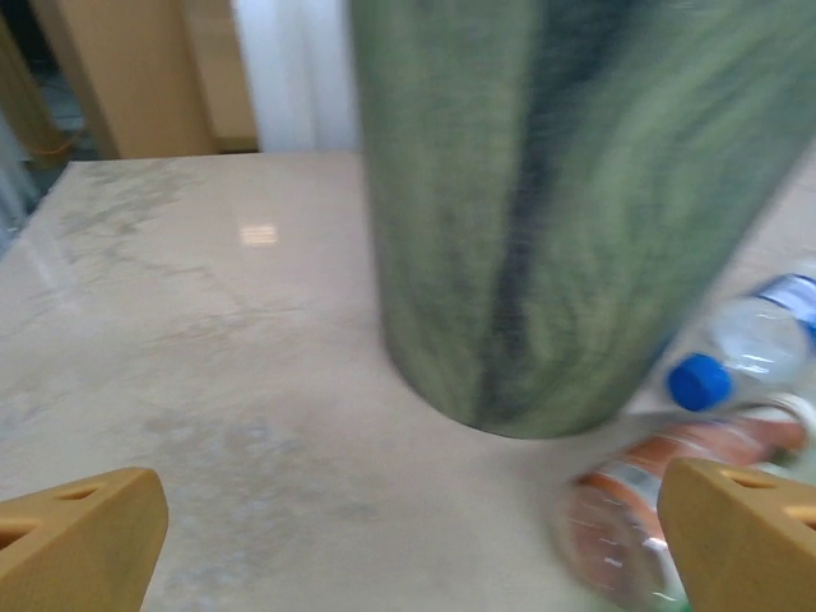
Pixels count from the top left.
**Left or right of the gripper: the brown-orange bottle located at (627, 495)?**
right

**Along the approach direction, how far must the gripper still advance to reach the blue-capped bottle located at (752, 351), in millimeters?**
173 millimeters

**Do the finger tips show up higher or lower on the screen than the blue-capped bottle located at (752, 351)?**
lower

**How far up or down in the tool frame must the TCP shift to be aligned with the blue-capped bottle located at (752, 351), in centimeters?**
down by 7.7 centimeters

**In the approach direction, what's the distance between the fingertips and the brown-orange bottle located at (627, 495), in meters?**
0.077 meters

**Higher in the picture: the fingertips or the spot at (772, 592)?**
the fingertips

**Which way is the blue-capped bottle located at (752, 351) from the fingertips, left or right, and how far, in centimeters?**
right by 19.8 centimeters

